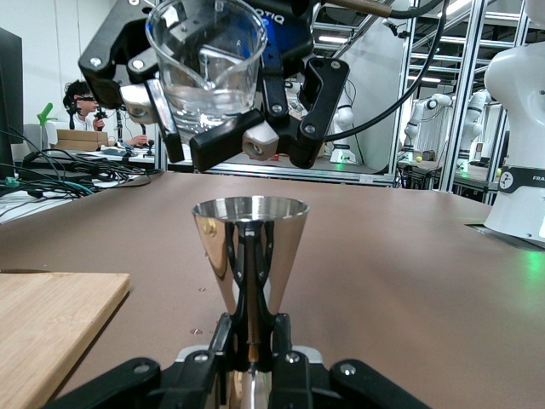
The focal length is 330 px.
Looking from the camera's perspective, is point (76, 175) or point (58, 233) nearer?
point (58, 233)

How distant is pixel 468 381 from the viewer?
256 mm

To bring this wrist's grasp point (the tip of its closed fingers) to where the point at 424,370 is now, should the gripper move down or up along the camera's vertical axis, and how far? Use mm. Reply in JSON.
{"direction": "down", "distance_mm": 69}

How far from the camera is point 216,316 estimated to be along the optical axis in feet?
1.055

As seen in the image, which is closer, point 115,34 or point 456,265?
point 115,34

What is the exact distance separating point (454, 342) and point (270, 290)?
0.265m

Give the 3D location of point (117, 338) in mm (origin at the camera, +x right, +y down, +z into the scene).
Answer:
(-133, 110, 276)

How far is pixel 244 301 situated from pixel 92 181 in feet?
3.388

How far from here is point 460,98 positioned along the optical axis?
1.284m

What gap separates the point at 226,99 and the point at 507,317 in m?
0.377

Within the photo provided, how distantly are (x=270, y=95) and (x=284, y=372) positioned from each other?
0.160 m

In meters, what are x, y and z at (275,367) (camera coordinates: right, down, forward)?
(0.000, 0.055, 0.114)

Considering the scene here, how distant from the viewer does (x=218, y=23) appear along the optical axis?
19.8cm

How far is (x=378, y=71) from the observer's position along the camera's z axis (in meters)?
2.338

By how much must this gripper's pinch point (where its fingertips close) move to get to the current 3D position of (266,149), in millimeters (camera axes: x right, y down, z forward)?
(5, -98, 40)

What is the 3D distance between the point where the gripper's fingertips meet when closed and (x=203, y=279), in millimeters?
248

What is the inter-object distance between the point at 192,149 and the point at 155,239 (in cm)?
36.9

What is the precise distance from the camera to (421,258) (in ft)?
1.746

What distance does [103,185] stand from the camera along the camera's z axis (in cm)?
97.6

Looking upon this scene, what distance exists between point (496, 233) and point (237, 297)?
31.09 inches

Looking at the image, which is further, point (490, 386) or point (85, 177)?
point (85, 177)

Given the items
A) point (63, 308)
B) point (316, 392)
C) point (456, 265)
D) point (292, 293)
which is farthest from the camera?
point (456, 265)

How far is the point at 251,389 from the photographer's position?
0.137 meters

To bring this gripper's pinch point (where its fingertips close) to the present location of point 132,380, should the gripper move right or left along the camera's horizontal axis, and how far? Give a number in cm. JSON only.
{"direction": "left", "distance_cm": 3.5}

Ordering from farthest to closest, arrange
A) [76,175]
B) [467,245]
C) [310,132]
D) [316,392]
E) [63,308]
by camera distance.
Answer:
[76,175], [467,245], [63,308], [310,132], [316,392]

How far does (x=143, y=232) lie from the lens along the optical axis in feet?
1.854

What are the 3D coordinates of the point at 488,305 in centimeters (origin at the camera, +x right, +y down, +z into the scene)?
(25.1, 11.5, 38.5)
